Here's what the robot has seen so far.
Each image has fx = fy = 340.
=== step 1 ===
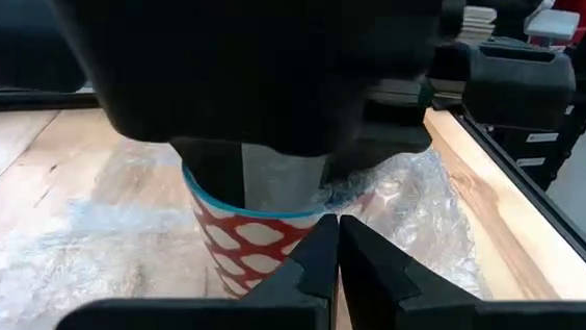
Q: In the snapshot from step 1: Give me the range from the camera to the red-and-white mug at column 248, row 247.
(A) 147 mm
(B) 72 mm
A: A
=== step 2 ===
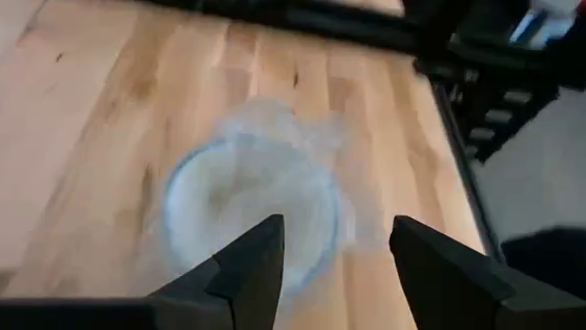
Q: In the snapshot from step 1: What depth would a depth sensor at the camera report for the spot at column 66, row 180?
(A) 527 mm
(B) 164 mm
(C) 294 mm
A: C
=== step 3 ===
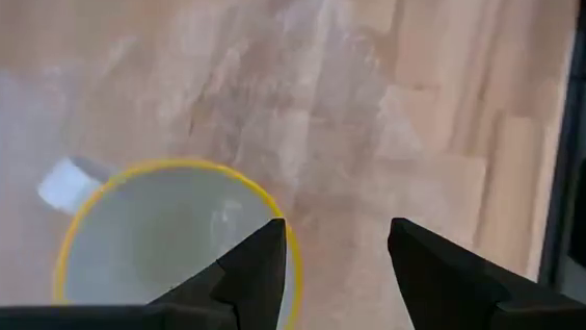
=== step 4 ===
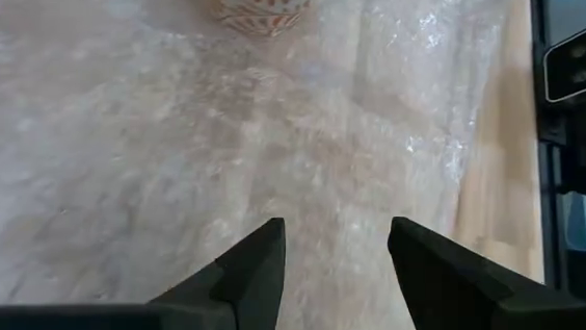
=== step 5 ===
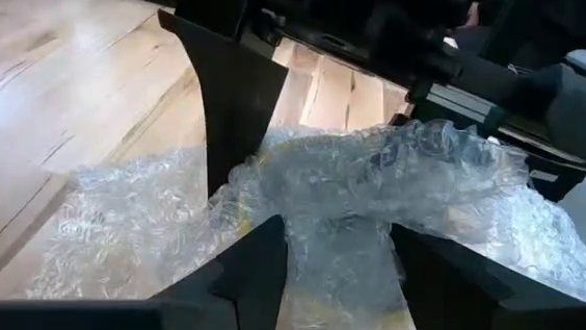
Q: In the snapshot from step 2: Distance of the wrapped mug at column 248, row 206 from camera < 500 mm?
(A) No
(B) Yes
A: B
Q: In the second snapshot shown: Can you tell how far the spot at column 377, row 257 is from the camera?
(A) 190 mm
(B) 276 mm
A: B
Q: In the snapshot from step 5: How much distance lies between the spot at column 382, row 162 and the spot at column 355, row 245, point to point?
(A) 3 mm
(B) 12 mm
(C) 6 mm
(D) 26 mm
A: D
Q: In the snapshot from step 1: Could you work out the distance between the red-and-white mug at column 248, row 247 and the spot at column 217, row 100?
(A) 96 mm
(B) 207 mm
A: A
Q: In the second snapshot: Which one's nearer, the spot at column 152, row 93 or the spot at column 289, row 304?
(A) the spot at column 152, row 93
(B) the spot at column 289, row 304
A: B
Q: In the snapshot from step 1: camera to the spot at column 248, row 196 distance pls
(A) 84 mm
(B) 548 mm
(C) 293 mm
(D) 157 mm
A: D
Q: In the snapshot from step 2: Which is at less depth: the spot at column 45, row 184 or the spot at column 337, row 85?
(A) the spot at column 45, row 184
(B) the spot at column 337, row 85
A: A
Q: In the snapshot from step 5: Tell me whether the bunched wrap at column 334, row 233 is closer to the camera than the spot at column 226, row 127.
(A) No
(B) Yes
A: B
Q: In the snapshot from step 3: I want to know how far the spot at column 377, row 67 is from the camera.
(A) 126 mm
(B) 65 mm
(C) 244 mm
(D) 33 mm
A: C
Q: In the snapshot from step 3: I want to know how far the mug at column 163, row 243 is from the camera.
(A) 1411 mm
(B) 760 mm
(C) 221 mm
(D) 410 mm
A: C
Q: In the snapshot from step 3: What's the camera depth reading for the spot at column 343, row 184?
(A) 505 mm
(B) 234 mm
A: B
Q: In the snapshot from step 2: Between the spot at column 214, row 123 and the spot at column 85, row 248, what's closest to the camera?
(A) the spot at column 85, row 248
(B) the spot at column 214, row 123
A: A
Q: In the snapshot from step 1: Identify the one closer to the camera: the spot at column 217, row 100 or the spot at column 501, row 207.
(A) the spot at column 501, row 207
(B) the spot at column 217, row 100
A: B
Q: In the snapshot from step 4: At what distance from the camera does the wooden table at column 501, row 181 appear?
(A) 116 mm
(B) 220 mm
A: B
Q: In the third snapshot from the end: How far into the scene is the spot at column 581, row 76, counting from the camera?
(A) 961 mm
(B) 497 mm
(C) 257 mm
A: C
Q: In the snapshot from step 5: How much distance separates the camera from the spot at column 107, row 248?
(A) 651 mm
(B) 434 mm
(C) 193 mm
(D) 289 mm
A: C
